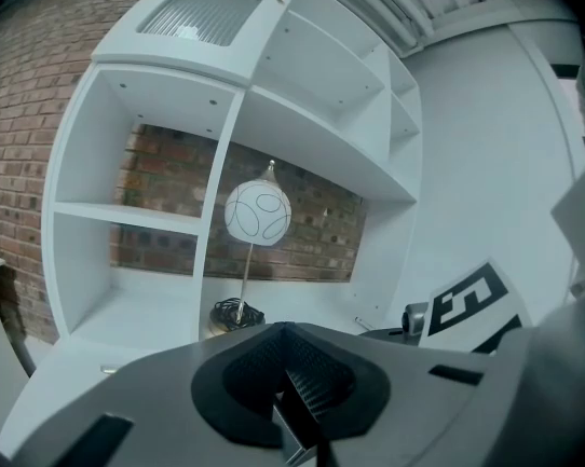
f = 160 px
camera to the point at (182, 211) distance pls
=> 44.8 centimeters.
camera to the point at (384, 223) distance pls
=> 68.2 centimeters.
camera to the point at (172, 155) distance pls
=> 40.3 centimeters.
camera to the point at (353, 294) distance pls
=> 75.2 centimeters.
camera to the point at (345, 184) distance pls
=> 63.4 centimeters.
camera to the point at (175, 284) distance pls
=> 39.4 centimeters.
